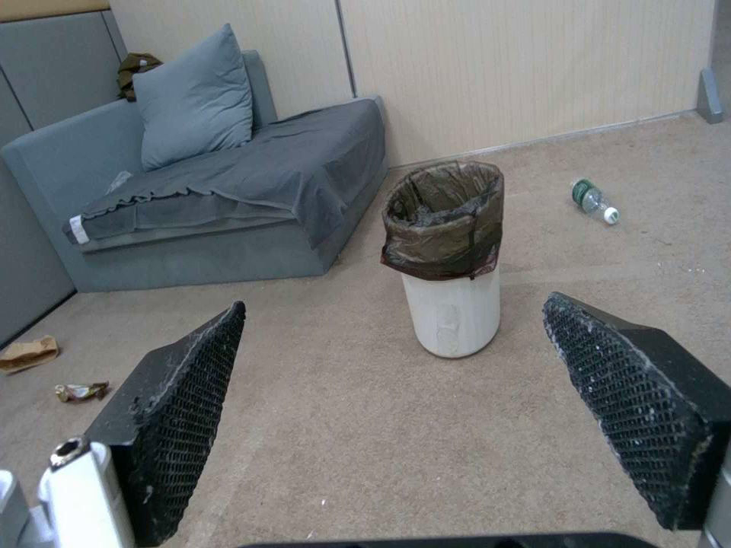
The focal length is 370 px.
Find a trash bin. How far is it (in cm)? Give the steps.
Pixel: (438, 238)
Opposite edges: (381, 257), (497, 260)
Size in pixels = sqrt((497 - 381)**2 + (260 - 257)**2) = 116 px
True size ~ 21.7 cm
Depth = focal length * true size / size in pixels = 370 * 21.7 / 116 = 69.2 cm
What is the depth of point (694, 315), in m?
0.65
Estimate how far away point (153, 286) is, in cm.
146.0
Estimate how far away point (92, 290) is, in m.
1.60
